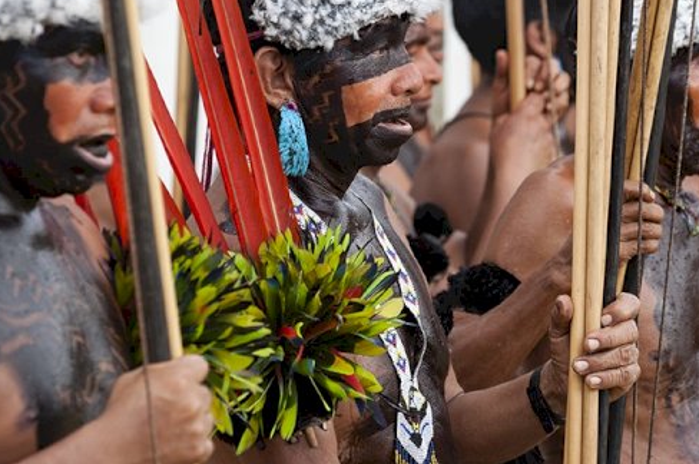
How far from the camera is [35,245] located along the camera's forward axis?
3.88 metres

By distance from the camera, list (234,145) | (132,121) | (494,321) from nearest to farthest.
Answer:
(132,121)
(234,145)
(494,321)

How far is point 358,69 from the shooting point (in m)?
5.23

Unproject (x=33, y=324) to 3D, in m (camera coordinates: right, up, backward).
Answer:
(-0.37, -0.11, -3.78)

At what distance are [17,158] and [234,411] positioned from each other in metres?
0.81

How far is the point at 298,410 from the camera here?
466cm

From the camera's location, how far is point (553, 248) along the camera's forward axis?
622cm

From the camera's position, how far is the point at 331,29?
515 cm

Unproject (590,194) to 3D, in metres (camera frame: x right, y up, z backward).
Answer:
(0.36, 0.06, -4.85)

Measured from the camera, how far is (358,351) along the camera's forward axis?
4.72 m

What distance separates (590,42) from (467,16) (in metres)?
4.28

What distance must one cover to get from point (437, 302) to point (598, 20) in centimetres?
163

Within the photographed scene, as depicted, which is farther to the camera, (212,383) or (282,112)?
(282,112)

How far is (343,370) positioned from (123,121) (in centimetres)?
118

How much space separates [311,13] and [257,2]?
114 mm

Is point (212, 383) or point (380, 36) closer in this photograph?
point (212, 383)

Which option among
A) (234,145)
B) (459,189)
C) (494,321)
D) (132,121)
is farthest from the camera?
(459,189)

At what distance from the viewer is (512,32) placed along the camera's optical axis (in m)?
8.11

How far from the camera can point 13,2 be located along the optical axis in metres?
3.71

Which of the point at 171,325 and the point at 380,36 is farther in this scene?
the point at 380,36

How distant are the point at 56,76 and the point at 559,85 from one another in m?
4.97

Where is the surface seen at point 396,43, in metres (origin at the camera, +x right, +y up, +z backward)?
(0.08, 0.31, -5.28)

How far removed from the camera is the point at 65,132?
3805 mm
